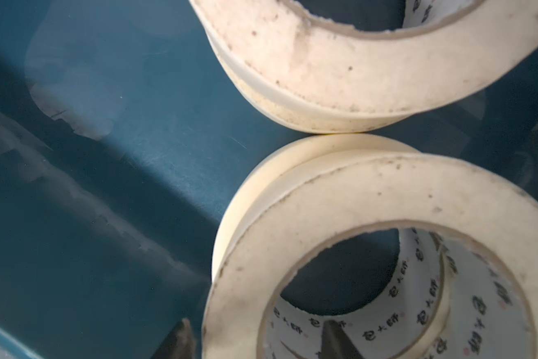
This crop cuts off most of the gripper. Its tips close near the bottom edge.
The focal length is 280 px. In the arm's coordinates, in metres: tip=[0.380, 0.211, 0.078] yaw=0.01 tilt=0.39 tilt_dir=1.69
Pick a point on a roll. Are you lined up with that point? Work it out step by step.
Roll: pixel (474, 335)
Going straight down, the gripper lands at: (253, 337)
Error right in the picture ≈ 0.079 m
Error up in the picture ≈ -0.002 m
Picture right, in the arm's axes = (cos(yaw), sin(yaw)) = (cos(0.01), sin(0.01)) = (1.000, 0.010)
Picture up, in the arm's axes = (-sin(yaw), cos(yaw)) = (-0.010, 1.000)
Move = error right · picture right + error up · picture up = 0.079 · (1.000, 0.010) + (-0.002) · (-0.010, 1.000) = (0.079, -0.001) m
Target = tip + move = (0.380, 0.211) + (0.079, -0.001) = (0.459, 0.210) m
Length of the move = √(0.079² + (-0.001)²) = 0.079 m
Lined up (within 0.02 m)? 0.079 ≥ 0.02, so no
